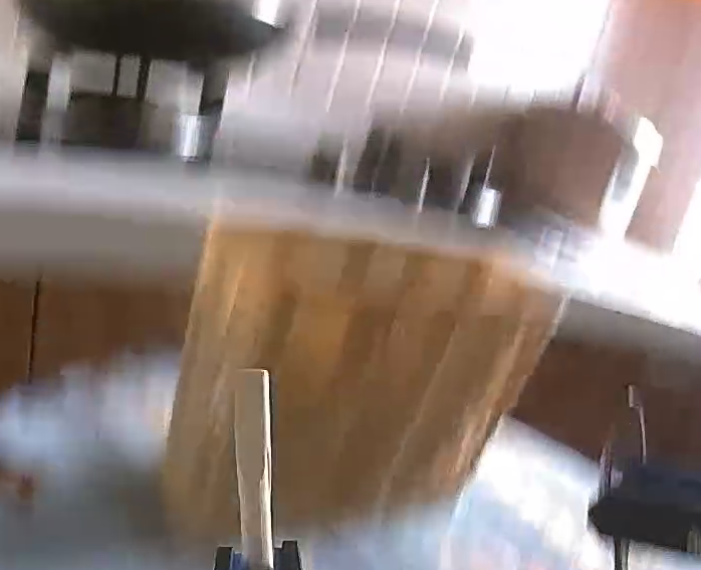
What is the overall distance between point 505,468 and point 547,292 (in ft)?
0.618

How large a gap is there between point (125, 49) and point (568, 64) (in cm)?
102.8

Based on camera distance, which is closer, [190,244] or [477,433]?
[477,433]

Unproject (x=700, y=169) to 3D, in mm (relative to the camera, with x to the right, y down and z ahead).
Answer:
(877, -328, 1363)

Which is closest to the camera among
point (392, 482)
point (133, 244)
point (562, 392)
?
point (392, 482)

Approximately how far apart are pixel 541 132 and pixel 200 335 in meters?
1.067

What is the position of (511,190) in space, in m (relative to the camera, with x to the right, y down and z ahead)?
(0.316, -0.192, 1.182)

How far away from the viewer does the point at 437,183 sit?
0.798 meters

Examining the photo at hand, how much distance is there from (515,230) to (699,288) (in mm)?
708

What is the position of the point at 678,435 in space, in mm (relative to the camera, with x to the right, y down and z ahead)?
(551, 217, 902)

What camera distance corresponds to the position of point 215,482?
0.775 feet

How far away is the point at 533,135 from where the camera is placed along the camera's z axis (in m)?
1.184

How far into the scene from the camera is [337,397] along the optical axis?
23.9cm

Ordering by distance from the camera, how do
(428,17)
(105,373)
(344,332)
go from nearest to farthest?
(344,332) < (105,373) < (428,17)

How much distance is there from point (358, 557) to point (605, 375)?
52.5 cm

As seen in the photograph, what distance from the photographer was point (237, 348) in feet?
0.721

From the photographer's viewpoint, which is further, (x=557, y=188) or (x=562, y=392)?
(x=557, y=188)

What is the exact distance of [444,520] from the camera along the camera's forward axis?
338mm

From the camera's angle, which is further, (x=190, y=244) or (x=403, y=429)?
(x=190, y=244)

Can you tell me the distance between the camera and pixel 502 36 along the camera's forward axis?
1149 millimetres

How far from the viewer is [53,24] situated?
506 millimetres

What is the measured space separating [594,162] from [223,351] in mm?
1017

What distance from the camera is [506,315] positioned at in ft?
0.870
